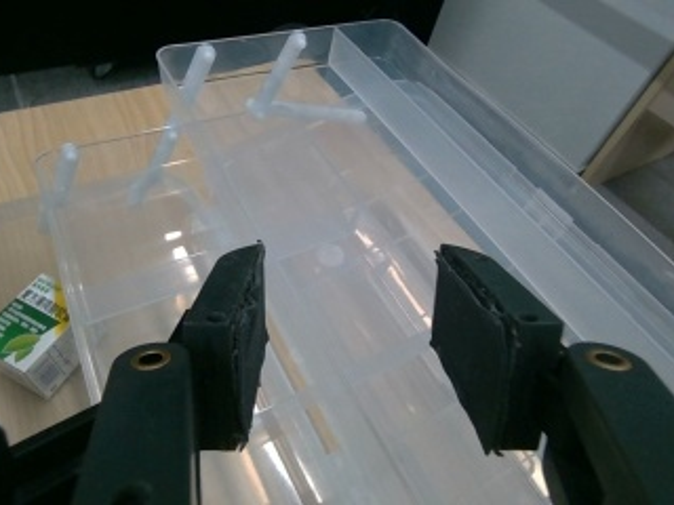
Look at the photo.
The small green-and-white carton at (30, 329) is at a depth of 10.9 in.
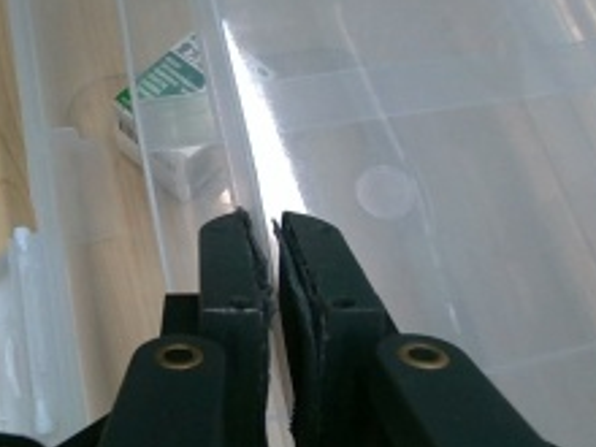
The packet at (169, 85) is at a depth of 10.7 in.
